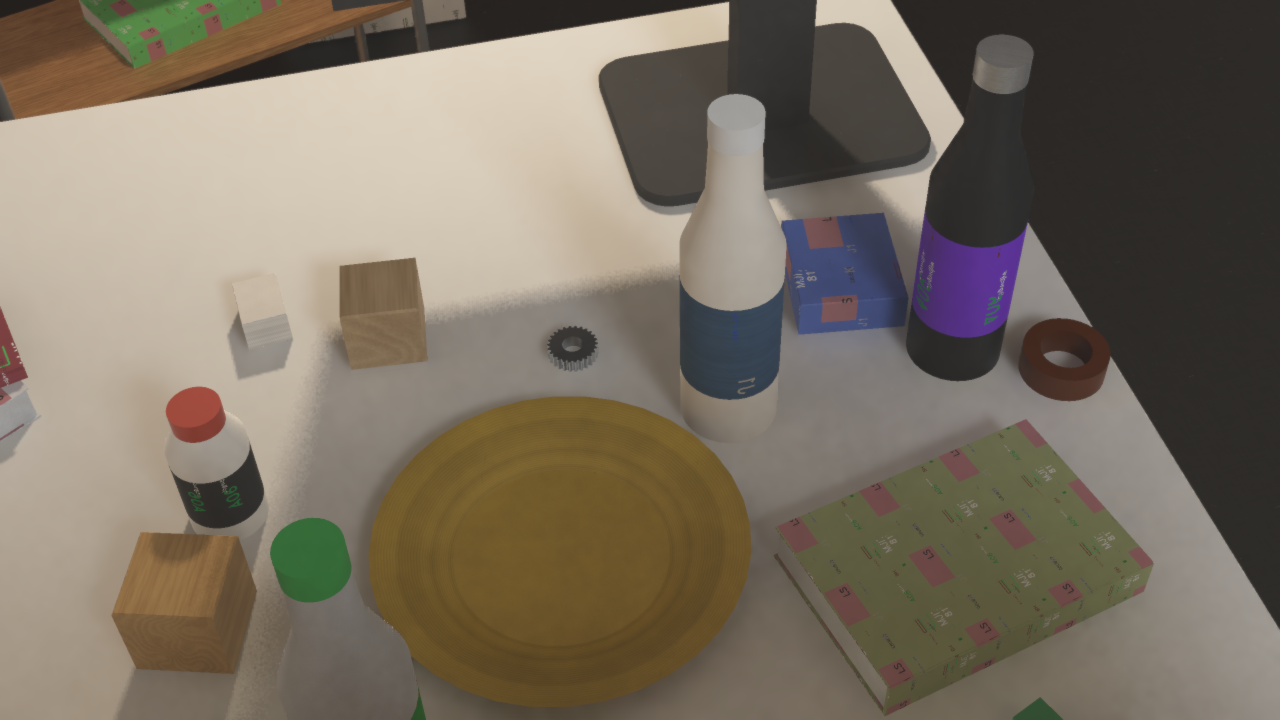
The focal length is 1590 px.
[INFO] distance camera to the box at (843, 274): 1032 millimetres
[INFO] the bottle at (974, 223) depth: 907 millimetres
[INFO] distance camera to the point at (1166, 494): 940 millimetres
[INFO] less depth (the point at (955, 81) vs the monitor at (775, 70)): the monitor at (775, 70)
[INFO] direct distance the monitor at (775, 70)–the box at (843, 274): 178 millimetres
